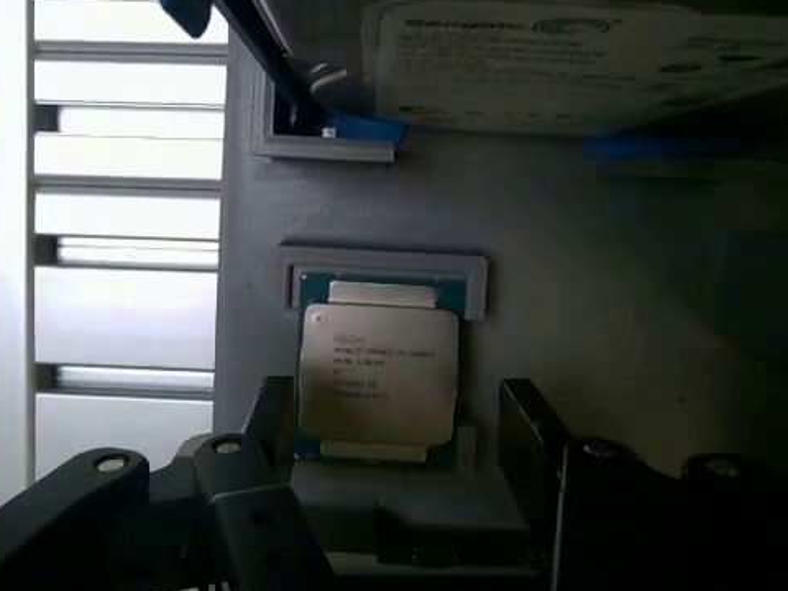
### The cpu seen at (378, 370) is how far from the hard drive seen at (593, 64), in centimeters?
Straight line: 11.0 cm.

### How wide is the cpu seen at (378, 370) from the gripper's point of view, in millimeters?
Approximately 43 mm.

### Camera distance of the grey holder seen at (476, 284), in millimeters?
About 174 mm.

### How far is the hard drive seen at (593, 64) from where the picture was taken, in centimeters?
8.6 cm, roughly.

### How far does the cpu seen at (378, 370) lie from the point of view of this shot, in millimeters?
Approximately 173 mm.

